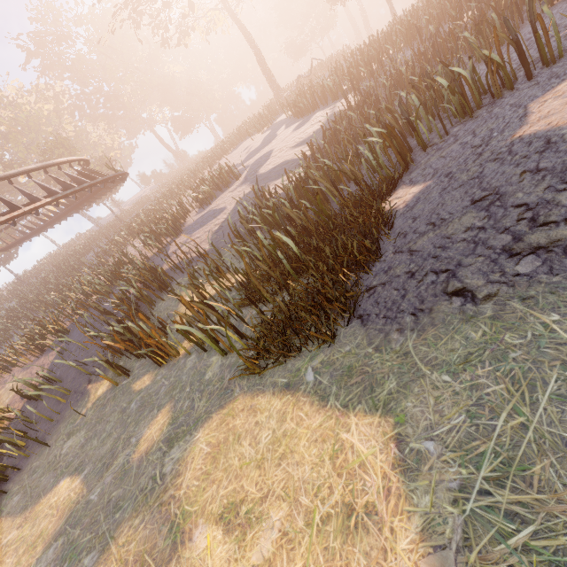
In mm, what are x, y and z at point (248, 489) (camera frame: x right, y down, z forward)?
(-321, 1890, 2602)

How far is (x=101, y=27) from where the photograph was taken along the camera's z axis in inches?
1987

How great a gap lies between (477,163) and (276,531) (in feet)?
17.3

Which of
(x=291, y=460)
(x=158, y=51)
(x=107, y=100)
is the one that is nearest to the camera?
(x=291, y=460)

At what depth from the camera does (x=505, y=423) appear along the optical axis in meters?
1.73

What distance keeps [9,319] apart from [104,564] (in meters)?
33.3

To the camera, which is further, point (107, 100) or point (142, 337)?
point (107, 100)

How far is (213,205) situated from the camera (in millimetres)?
14977

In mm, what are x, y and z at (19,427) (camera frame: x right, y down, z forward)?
(-8344, 4543, 8945)

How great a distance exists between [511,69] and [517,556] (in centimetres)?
811

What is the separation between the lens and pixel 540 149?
3.56 m

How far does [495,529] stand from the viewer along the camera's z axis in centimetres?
143

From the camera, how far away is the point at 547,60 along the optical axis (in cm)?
525

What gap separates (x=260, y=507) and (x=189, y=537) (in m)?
0.86

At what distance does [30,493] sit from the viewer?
6121 millimetres

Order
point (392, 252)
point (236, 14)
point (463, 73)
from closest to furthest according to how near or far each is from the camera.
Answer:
point (392, 252)
point (463, 73)
point (236, 14)

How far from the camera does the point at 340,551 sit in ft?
5.87

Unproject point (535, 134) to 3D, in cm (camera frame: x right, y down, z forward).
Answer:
(346, -205, 389)

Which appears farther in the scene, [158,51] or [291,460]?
[158,51]

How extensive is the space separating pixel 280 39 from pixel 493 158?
82023mm

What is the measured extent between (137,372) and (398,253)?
7.06m

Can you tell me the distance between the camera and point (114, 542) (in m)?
3.26

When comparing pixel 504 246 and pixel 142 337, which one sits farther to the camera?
pixel 142 337
